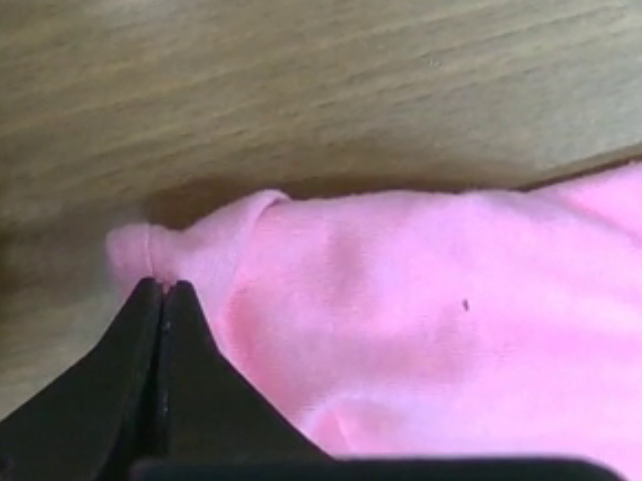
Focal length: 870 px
The camera's distance to the point at (x=60, y=252) comes out to 184 mm.
The segment joining the point at (x=431, y=340) and the point at (x=351, y=250) has a length of 27 mm.
The point at (x=60, y=252) and the point at (x=298, y=95) sit about 62 mm from each other.
The estimated distance from the point at (x=367, y=365) to the point at (x=329, y=62) is 64 mm.
The estimated depth of the point at (x=367, y=365) from the camera is 189 mm.
